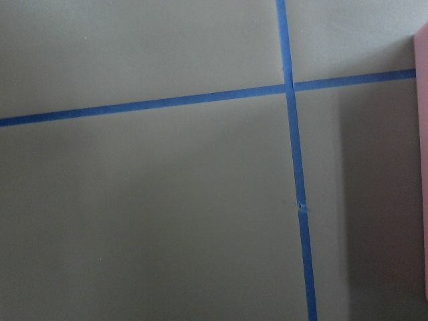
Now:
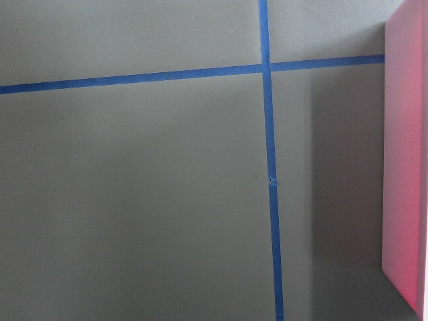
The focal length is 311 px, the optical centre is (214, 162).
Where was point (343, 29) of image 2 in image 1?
[369, 44]
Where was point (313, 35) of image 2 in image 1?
[338, 52]
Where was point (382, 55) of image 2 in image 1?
[412, 70]
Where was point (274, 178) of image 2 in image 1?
[304, 204]
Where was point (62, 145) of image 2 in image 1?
[74, 178]
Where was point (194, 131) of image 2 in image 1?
[215, 157]
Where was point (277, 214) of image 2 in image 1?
[308, 242]
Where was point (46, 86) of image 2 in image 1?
[56, 116]
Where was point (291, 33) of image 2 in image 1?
[314, 50]
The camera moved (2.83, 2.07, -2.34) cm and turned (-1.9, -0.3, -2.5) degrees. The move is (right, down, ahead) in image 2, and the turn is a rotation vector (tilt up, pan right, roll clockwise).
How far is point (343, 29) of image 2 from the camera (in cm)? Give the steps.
Match in image 1: (369, 44)
Lens distortion: small
Without the rotation = (369, 44) rotated by (1.9, 0.3, 2.5) degrees = (378, 39)
Parallax in x = 378 - 343 = 35 px
Pixels from centre = 378 - 214 = 164 px
Depth = (focal length × move right - pixels from centre × move ahead) / parallax = (311 × 2.83 - 164 × (-2.34)) / 35 = (880.13 - (-383.76)) / 35 = 1263.89 / 35 = 36.1 cm
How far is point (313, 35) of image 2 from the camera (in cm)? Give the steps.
Match in image 1: (338, 52)
Lens distortion: small
Without the rotation = (338, 52) rotated by (1.9, 0.3, 2.5) degrees = (346, 46)
Parallax in x = 346 - 313 = 33 px
Pixels from centre = 346 - 214 = 132 px
Depth = (focal length × move right - pixels from centre × move ahead) / parallax = (311 × 2.83 - 132 × (-2.34)) / 33 = (880.13 - (-308.88)) / 33 = 1189.01 / 33 = 36.0 cm
